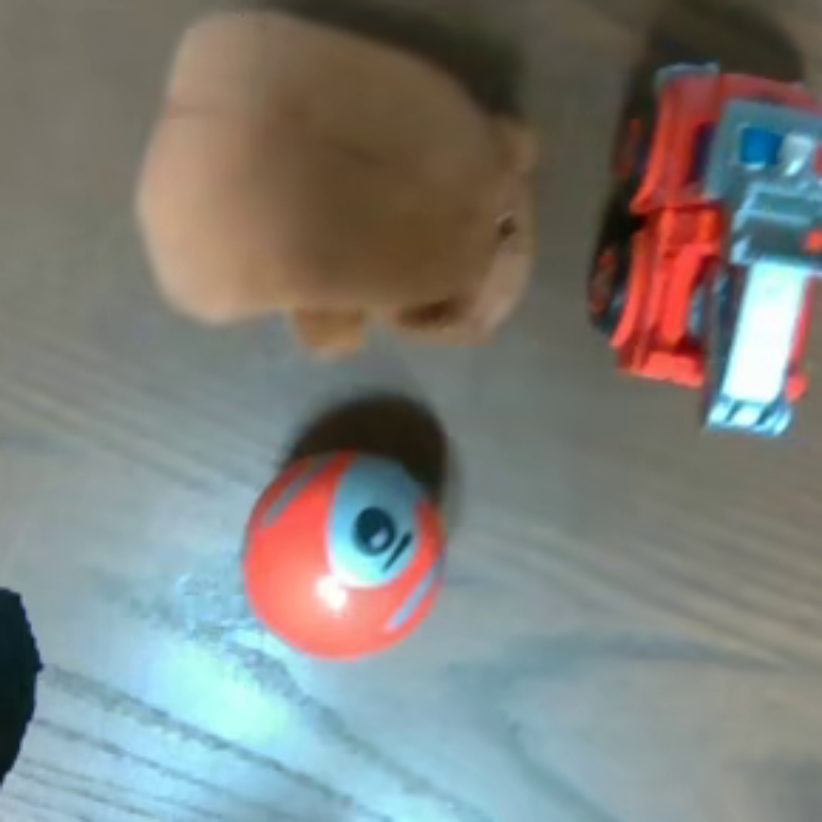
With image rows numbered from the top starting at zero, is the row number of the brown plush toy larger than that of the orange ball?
no
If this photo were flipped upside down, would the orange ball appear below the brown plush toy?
no
